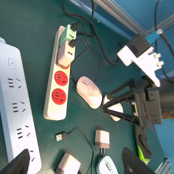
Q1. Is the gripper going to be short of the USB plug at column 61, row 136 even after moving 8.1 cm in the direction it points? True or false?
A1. True.

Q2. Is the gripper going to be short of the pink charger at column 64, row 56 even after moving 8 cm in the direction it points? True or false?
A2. True.

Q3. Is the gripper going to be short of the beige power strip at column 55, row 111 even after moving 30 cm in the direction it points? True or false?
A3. False.

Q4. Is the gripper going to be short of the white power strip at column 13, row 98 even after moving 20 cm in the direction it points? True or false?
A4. False.

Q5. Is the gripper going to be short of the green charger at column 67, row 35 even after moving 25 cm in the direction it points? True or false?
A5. False.

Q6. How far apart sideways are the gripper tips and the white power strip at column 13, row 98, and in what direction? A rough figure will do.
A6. 4 in to the left.

